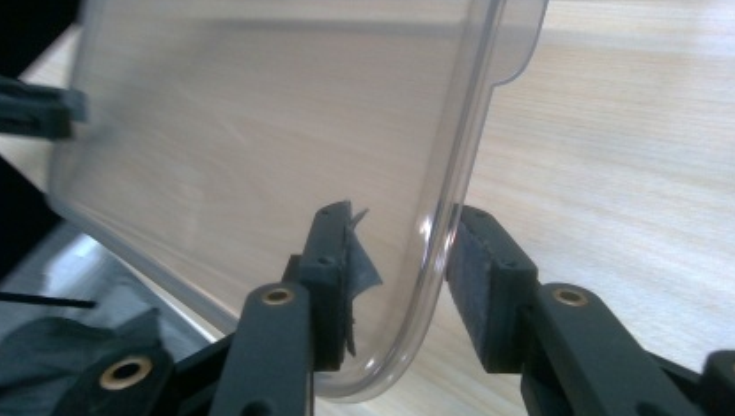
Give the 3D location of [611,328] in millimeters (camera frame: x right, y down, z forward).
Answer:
(38, 19, 61)

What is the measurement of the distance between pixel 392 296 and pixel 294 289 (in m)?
0.079

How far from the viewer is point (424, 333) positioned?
11.7 centimetres

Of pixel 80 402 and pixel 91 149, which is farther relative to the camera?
pixel 91 149

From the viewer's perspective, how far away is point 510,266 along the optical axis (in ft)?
0.240

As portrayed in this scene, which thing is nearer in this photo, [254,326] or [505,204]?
[254,326]

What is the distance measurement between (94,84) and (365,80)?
263mm

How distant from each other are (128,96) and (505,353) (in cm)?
33.0

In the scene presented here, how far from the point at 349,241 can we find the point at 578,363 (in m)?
0.052

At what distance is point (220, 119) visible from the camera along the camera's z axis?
24.3 centimetres

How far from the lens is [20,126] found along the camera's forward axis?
9.35 inches

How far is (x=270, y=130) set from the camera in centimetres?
22.1

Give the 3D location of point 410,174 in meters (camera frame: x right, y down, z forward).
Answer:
(0.019, -0.015, 0.175)

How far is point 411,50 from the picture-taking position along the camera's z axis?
206 mm

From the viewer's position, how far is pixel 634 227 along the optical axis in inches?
5.17

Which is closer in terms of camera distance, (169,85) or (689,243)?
(689,243)

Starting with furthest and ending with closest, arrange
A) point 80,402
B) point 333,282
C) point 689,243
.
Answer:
point 689,243 > point 333,282 > point 80,402

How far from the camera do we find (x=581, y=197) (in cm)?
14.2

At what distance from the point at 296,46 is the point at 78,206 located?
0.186 m

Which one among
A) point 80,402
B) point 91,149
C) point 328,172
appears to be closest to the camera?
point 80,402

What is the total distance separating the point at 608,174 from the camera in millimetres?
143

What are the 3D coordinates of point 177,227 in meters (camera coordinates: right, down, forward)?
(-0.108, 0.011, 0.218)
